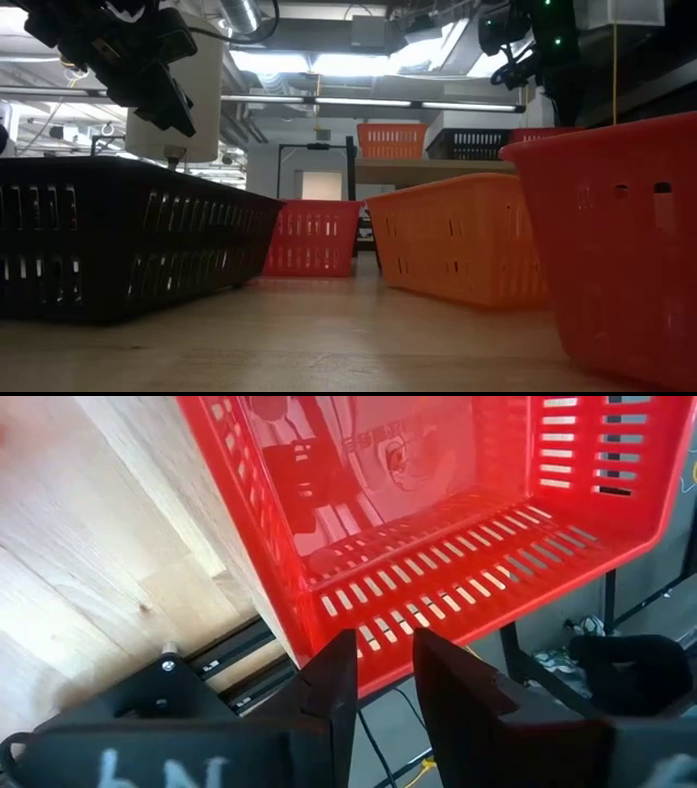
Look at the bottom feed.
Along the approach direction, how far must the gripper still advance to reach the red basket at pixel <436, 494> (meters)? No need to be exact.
~0.19 meters

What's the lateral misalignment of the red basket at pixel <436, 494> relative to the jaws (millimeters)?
right: 62 millimeters

